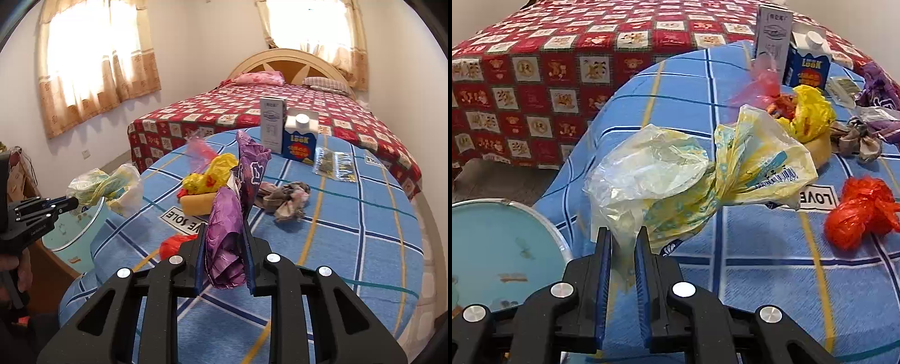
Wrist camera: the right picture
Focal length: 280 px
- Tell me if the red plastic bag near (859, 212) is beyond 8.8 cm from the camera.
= Yes
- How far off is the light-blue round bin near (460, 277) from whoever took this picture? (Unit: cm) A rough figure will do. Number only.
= 25
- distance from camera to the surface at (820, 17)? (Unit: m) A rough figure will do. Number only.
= 2.16
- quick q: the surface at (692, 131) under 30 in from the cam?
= Yes
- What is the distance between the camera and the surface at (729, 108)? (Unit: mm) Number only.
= 360
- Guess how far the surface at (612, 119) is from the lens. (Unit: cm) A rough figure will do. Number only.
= 32
